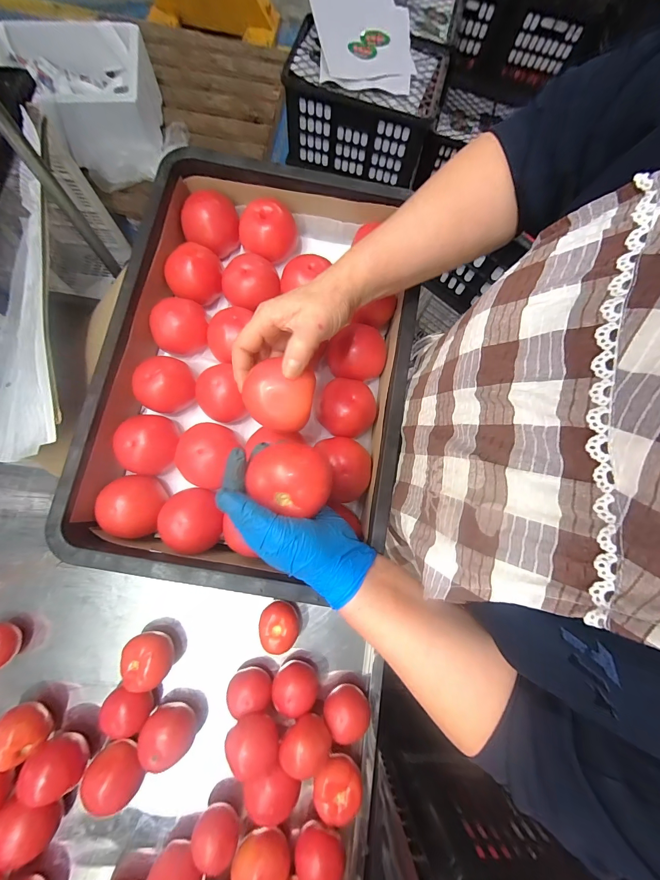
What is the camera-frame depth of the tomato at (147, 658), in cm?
51.2
